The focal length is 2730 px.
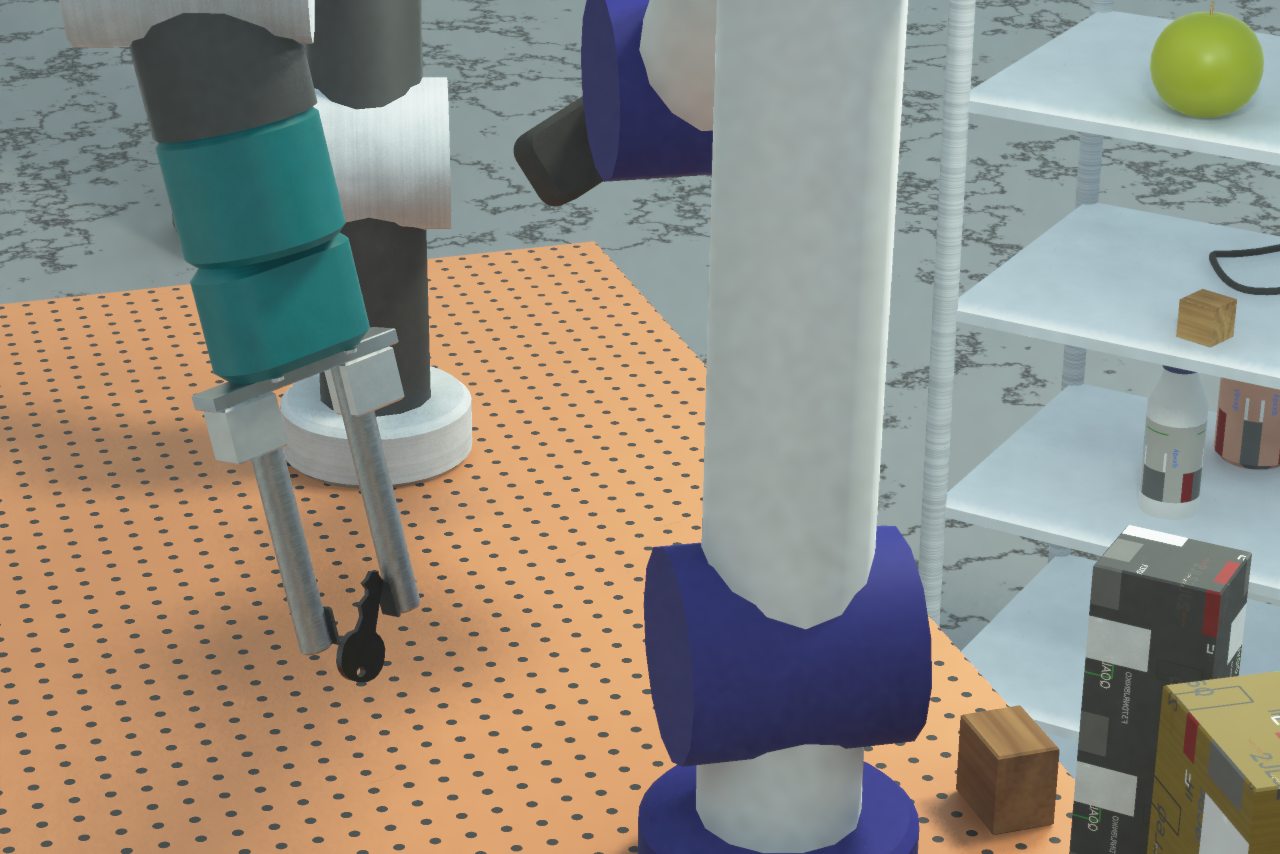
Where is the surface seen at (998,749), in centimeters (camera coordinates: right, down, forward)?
(15.2, 13.7, 116.1)

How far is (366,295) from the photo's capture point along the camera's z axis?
1456mm

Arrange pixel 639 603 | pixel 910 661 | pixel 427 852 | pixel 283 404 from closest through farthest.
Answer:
pixel 910 661 < pixel 427 852 < pixel 639 603 < pixel 283 404

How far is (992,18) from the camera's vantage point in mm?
4915

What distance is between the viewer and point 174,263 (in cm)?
375.5

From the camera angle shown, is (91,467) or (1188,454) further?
(1188,454)

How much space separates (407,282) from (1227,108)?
82.3cm

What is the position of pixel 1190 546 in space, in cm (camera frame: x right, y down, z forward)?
(20.0, 4.3, 99.3)

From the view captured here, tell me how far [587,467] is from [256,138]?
1.809ft

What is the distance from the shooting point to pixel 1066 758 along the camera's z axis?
255.4cm

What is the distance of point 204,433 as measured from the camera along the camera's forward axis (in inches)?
60.94

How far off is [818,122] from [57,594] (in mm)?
573

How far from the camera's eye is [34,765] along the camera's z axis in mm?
1219

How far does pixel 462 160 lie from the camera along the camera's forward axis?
4166 mm

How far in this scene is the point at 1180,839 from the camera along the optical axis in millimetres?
905

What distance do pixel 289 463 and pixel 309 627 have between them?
468 millimetres

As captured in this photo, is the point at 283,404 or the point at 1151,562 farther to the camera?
the point at 283,404
